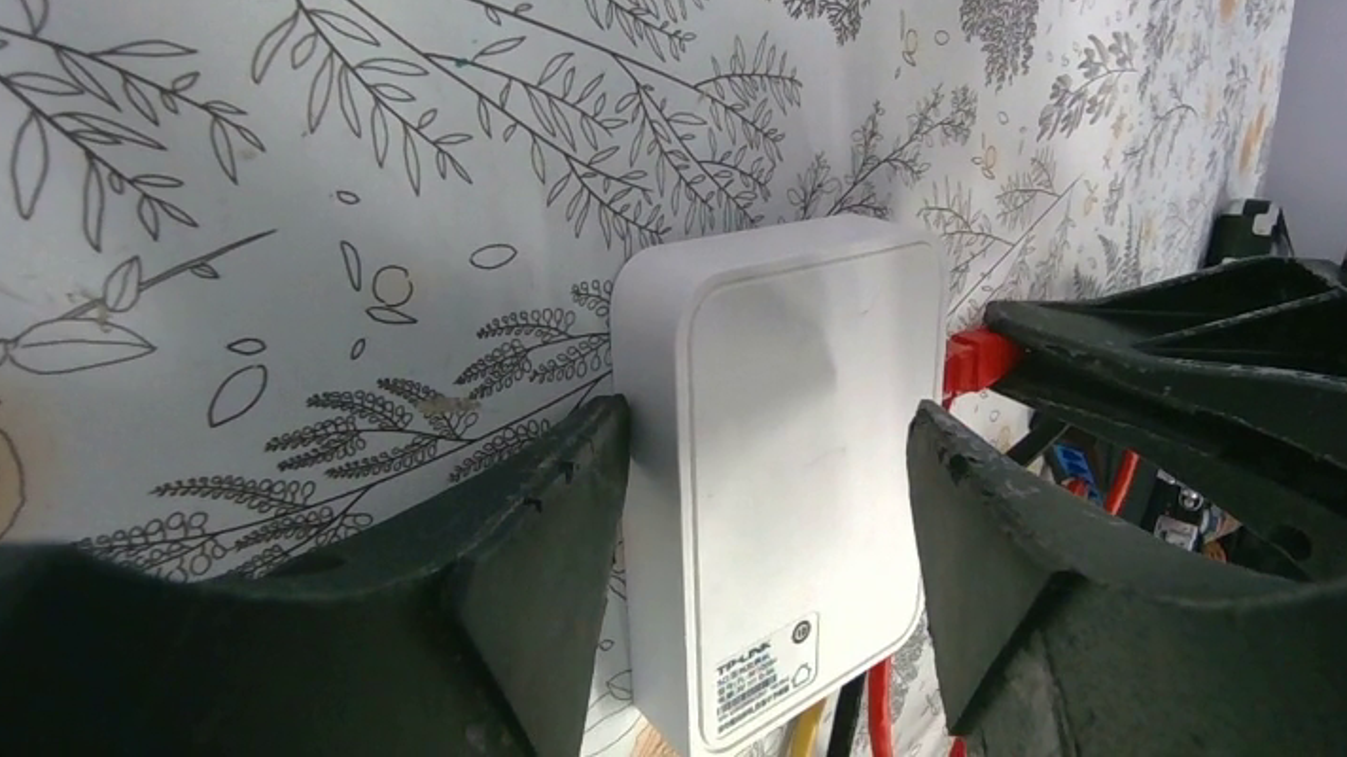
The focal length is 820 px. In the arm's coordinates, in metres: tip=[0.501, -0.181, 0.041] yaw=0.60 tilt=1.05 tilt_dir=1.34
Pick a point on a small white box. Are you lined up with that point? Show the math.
Small white box: pixel (778, 320)
Spot straight below the gripper: (762, 413)
Error right in the picture ≈ 0.001 m
Error up in the picture ≈ 0.017 m
Picture right, in the arm's axes = (cos(yaw), sin(yaw)) = (cos(0.60), sin(0.60)) = (0.825, 0.565)
Picture up, in the arm's axes = (-sin(yaw), cos(yaw)) = (-0.565, 0.825)
Move = error right × picture right + error up × picture up = 0.001 × (0.825, 0.565) + 0.017 × (-0.565, 0.825) = (-0.009, 0.015) m
Goal = tip + move = (0.501, -0.181) + (-0.009, 0.015) = (0.492, -0.166) m
Distance to move = √((-0.009)² + 0.015²) = 0.017 m
Lined up (within 0.02 m)? 0.017 < 0.02, so yes
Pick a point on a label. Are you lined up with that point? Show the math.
Label: pixel (772, 667)
Spot straight below the gripper: (762, 413)
Error right in the picture ≈ 0.003 m
Error up in the picture ≈ -0.057 m
Picture right, in the arm's axes = (cos(yaw), sin(yaw)) = (cos(0.60), sin(0.60)) = (0.825, 0.565)
Picture up, in the arm's axes = (-sin(yaw), cos(yaw)) = (-0.565, 0.825)
Move = error right × picture right + error up × picture up = 0.003 × (0.825, 0.565) + (-0.057) × (-0.565, 0.825) = (0.035, -0.045) m
Goal = tip + move = (0.501, -0.181) + (0.035, -0.045) = (0.536, -0.226) m
Distance to move = √(0.035² + (-0.045)²) = 0.057 m
Lined up (within 0.02 m)? 0.057 ≥ 0.02, so no
